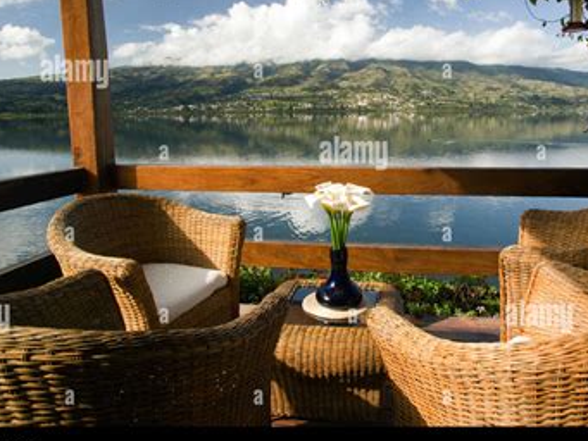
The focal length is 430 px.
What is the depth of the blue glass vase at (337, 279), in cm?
182.3
